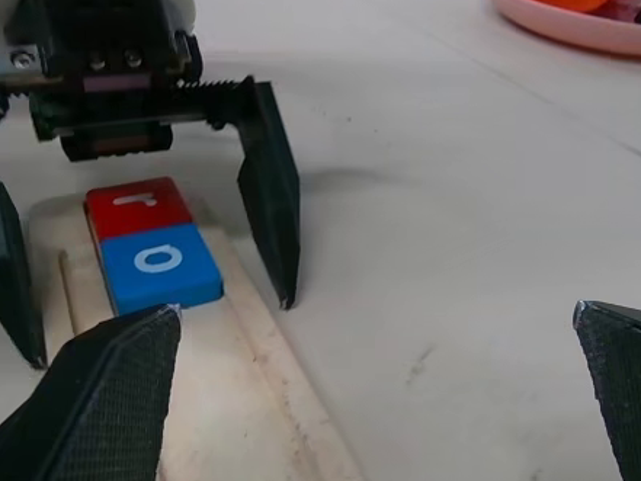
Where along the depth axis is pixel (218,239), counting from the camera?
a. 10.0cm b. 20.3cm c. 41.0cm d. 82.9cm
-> b.
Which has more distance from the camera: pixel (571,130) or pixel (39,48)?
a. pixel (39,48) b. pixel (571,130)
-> b.
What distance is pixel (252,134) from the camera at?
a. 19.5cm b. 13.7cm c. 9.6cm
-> a.
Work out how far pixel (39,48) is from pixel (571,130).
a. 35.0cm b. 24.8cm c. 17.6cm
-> b.
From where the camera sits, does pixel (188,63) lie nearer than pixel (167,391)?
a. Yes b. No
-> b.
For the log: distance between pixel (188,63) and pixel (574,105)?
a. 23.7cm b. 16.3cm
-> a.
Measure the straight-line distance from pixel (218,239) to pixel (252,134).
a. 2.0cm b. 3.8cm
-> b.
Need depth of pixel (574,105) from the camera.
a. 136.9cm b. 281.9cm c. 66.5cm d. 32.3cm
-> d.
